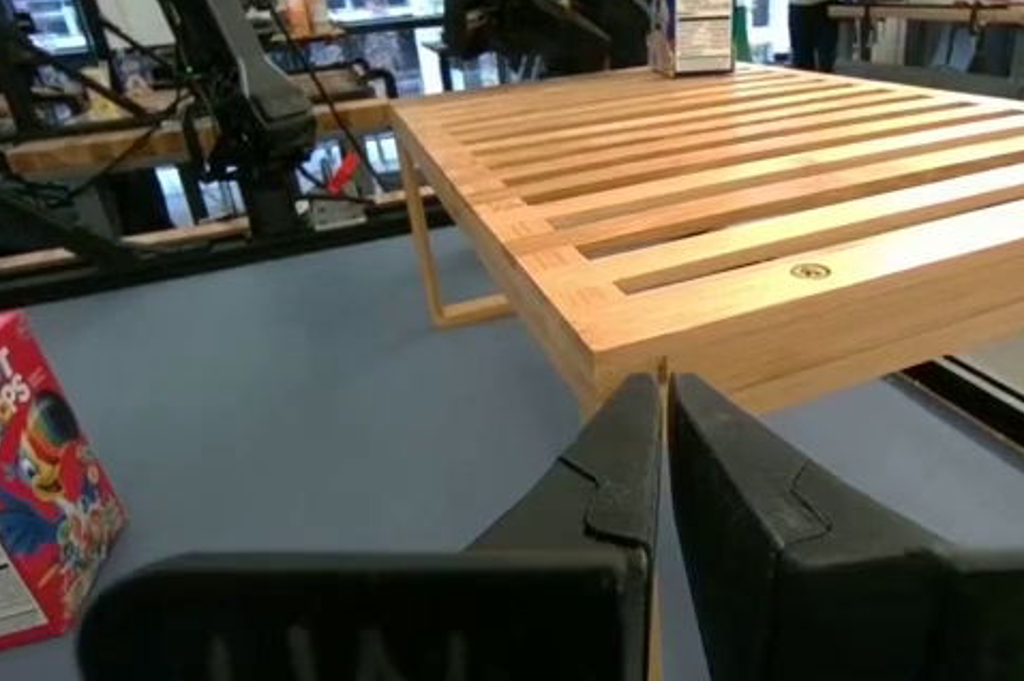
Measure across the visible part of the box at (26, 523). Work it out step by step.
True span ≈ 13.3 cm
Opposite edges: (26, 326), (26, 641)
Span in the image = 641 - 326 = 315 px
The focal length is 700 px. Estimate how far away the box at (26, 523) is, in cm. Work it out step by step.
Depth = focal length · true span / span in the image = 700 · 13.3 / 315 = 29.6 cm
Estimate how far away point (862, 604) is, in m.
0.045
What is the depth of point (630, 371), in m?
0.123
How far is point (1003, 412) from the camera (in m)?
0.408
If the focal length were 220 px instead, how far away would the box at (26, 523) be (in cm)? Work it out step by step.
Depth = focal length · true span / span in the image = 220 · 13.3 / 315 = 9.3 cm
